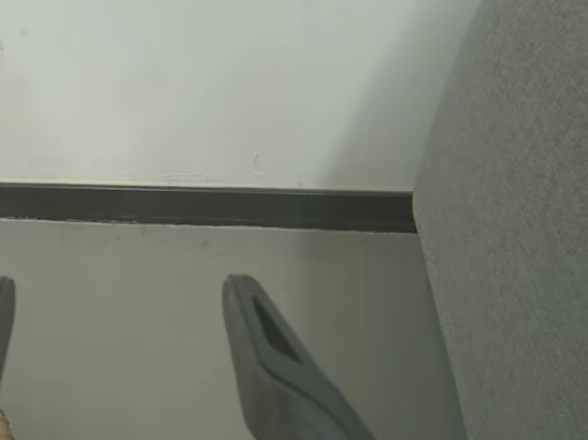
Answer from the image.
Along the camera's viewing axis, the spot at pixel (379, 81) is 46.0 cm out.
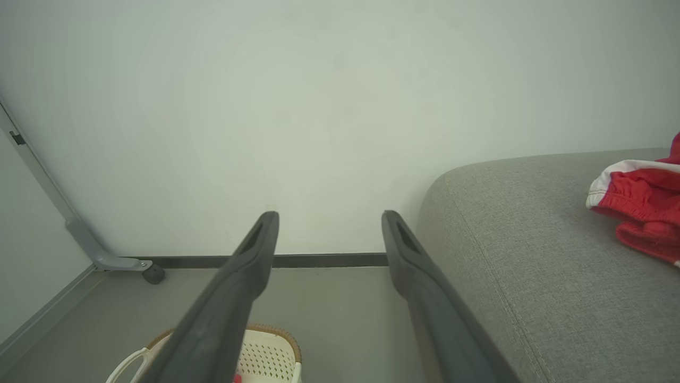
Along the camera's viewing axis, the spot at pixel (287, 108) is 53.7 cm out.
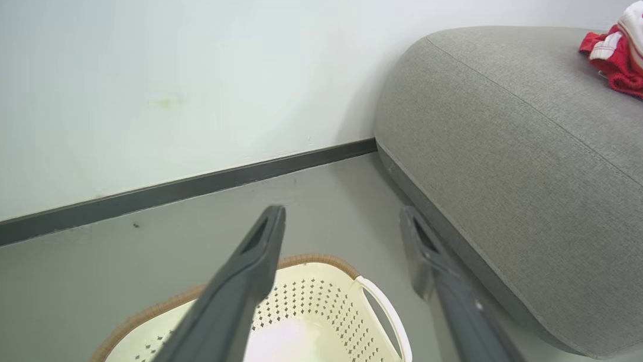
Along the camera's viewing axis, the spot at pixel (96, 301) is 41.8 cm out.
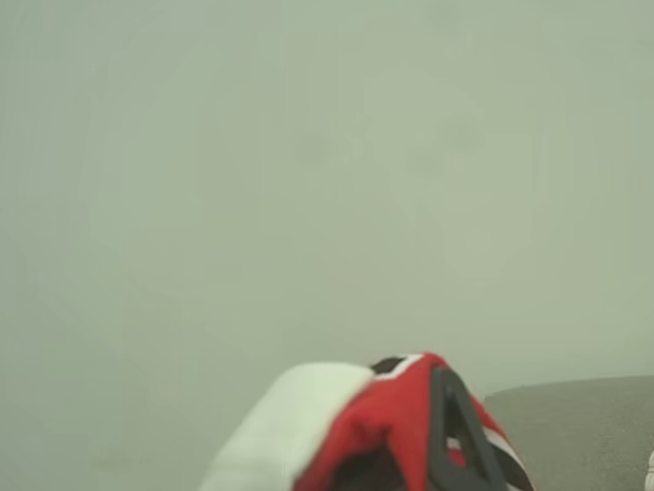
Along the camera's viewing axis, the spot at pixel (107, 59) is 60.9 cm out.
